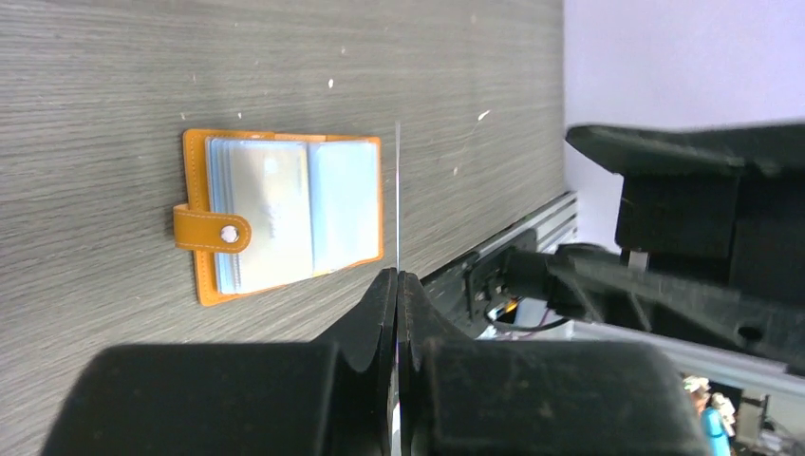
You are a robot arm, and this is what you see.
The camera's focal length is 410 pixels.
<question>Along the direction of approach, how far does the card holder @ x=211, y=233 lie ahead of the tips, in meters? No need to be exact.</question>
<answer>0.06</answer>
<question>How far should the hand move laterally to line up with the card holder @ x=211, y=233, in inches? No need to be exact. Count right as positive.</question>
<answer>-4</answer>
